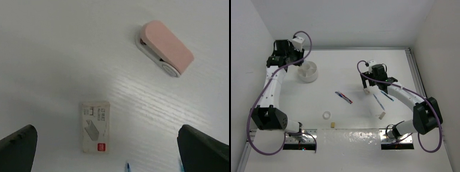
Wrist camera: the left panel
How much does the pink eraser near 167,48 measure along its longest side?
Around 6.2 centimetres
